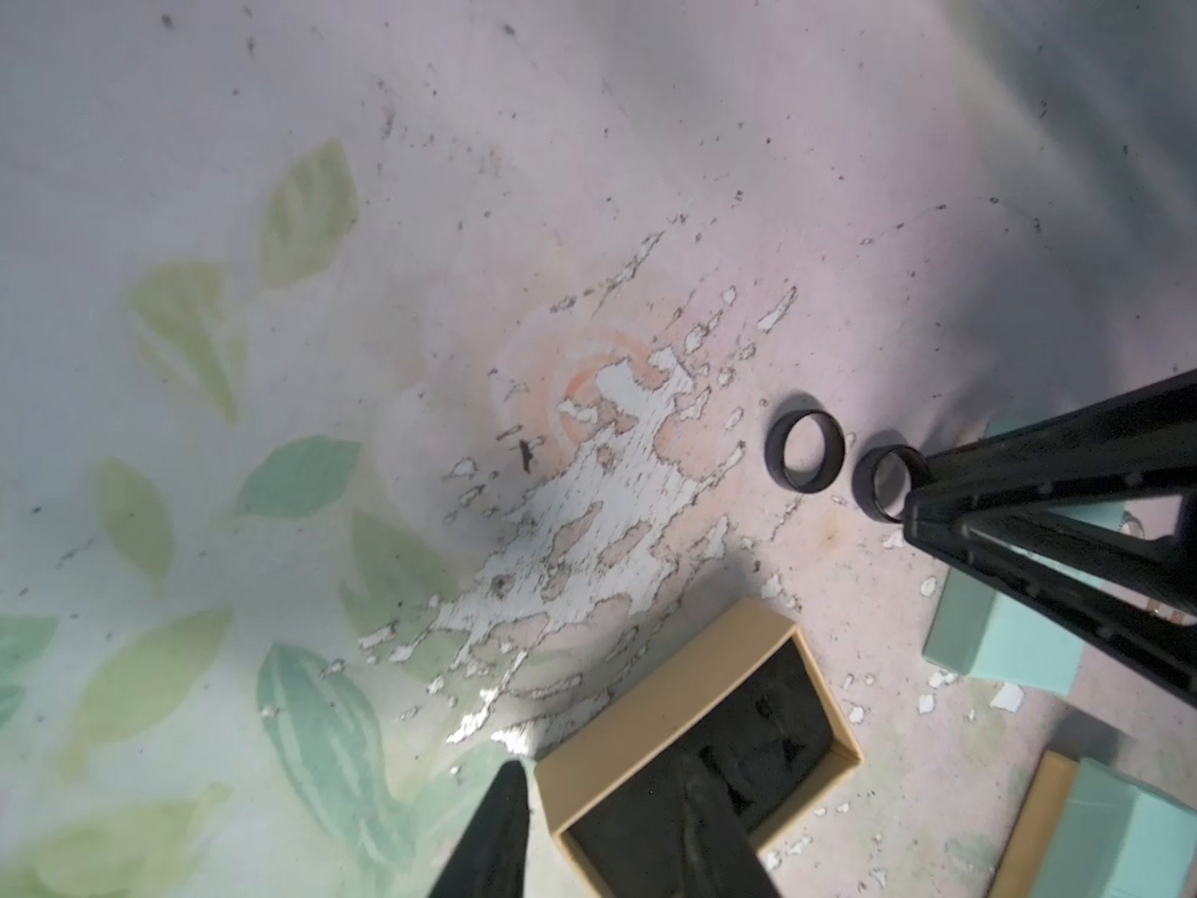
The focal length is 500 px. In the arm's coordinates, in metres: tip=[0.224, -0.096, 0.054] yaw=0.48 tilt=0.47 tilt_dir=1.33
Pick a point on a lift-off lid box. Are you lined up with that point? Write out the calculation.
Lift-off lid box: at (683, 699)
Spot straight below the gripper: (550, 664)
Gap right in the image ≈ 0.029 m
Gap up in the image ≈ -0.004 m
Image right, in the arm's axes = (cos(yaw), sin(yaw)) = (cos(0.48), sin(0.48)) = (0.887, 0.462)
Image up, in the arm's axes = (-sin(yaw), cos(yaw)) = (-0.462, 0.887)
Move = gap right × image right + gap up × image up = 0.029 × (0.887, 0.462) + (-0.004) × (-0.462, 0.887) = (0.028, 0.010) m
Target = tip + move = (0.224, -0.096) + (0.028, 0.010) = (0.252, -0.086) m
Distance to move = √(0.028² + 0.010²) = 0.030 m
Lined up (within 0.02 m)? 0.030 ≥ 0.02, so no
